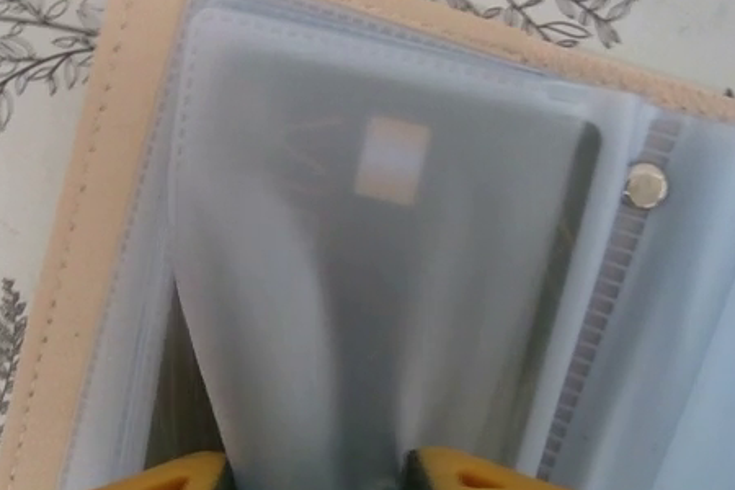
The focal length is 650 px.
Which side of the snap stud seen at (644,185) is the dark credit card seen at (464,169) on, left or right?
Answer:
Left
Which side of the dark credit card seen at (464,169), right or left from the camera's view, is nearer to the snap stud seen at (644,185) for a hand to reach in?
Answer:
Right
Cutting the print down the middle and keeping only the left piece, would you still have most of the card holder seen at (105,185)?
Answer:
Yes
